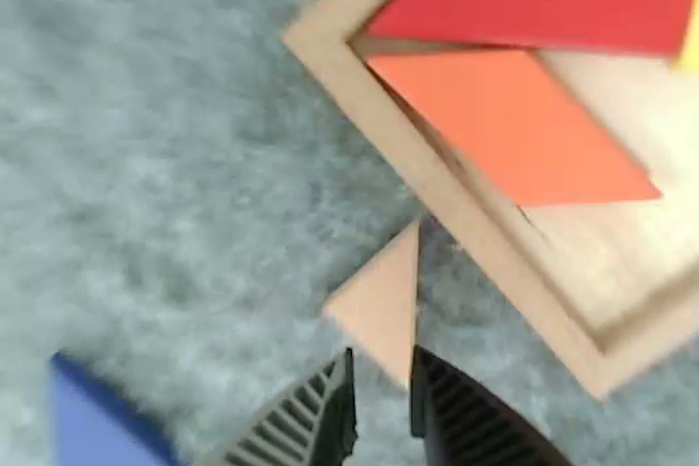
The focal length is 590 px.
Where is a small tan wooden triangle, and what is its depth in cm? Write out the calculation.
Pixel: (378, 305)
Edge pixels: (326, 300), (415, 303)
Size in pixels = sqrt((415 - 326)^2 + (303 - 300)^2) = 89 px
Physical size: about 2.3 cm
Depth = focal length * physical size / size in pixels = 590 * 2.3 / 89 = 15.2 cm
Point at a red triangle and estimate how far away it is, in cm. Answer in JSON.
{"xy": [550, 8], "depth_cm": 12.4}
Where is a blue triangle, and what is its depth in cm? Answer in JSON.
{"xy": [90, 432], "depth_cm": 16.4}
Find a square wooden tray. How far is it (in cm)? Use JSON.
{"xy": [524, 262], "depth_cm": 15.3}
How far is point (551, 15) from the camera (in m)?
0.12
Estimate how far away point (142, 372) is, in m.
0.17
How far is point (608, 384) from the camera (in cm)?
16.3
